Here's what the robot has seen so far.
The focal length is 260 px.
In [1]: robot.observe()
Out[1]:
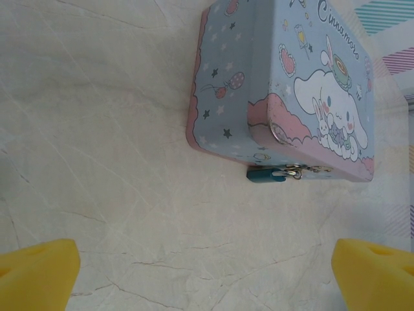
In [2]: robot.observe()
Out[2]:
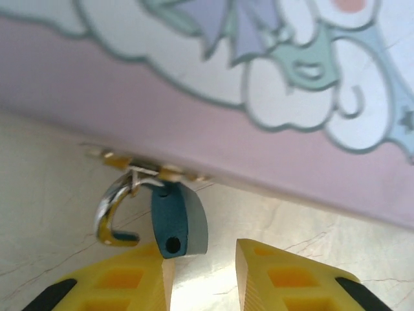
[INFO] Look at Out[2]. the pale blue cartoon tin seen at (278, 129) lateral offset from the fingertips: 0.5 inches right
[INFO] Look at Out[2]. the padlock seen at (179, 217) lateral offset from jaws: 0.3 inches left
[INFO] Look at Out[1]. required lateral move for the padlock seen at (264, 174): Right
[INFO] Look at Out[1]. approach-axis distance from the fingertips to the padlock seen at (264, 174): 4.8 inches
